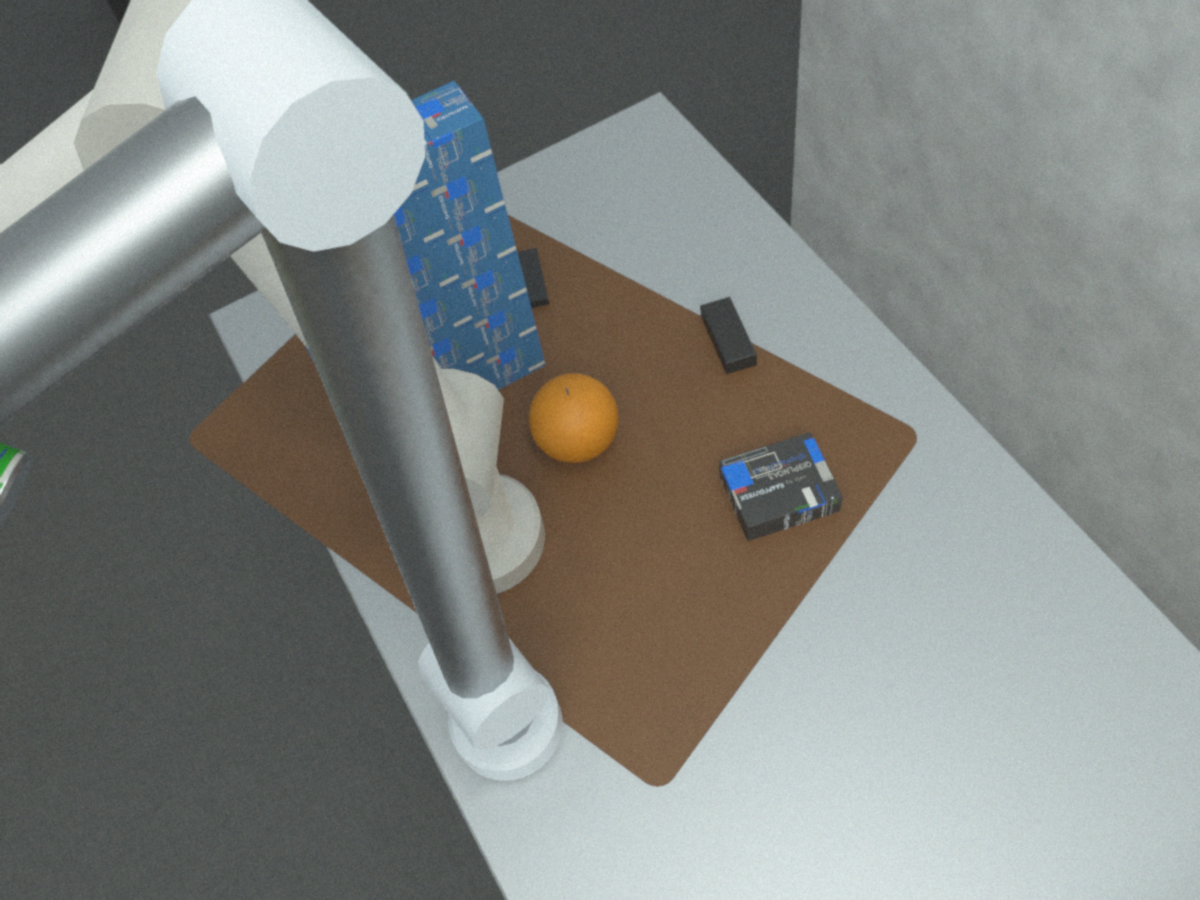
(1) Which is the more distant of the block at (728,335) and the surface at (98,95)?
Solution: The block at (728,335) is deeper.
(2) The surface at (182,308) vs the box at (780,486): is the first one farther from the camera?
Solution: yes
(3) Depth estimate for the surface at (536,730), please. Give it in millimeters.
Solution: It's roughly 896 mm from the lens.
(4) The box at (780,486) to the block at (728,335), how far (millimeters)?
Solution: roughly 179 mm
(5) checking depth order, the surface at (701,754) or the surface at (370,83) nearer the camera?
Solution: The surface at (370,83), by the look of it.
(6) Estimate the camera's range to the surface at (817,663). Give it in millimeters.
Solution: 937 mm from the camera.
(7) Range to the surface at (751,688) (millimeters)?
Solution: Depth: 932 mm.
